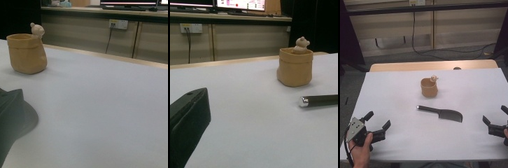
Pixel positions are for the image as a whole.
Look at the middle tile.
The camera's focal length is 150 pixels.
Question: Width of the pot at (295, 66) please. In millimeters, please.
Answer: The breadth of the pot at (295, 66) is about 75mm.

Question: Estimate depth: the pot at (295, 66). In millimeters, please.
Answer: From the lens, the pot at (295, 66) is about 327mm away.

